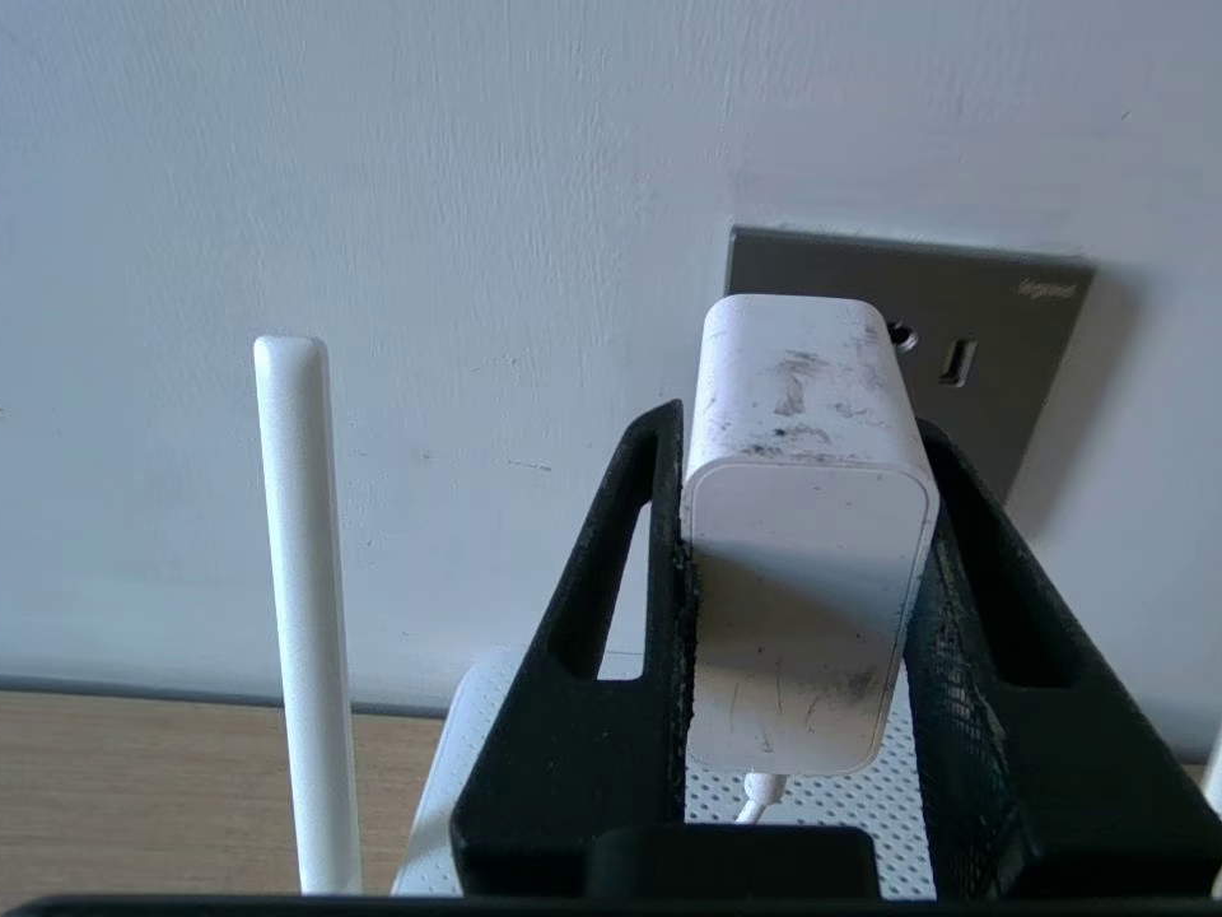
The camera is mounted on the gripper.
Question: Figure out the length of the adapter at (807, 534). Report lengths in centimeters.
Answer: 7.0

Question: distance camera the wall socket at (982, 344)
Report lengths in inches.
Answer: 8.2

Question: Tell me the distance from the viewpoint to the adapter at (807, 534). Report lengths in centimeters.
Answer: 9.6

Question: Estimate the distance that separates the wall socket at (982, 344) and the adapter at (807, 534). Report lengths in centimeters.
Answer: 13.2

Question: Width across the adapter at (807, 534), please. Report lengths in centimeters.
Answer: 2.8

